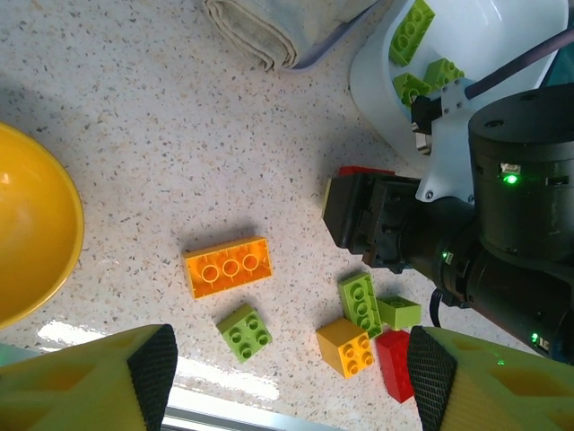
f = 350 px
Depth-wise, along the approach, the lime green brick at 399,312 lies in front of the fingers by 18.3 cm.
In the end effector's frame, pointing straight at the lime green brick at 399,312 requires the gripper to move down.
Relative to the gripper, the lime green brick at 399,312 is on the right.
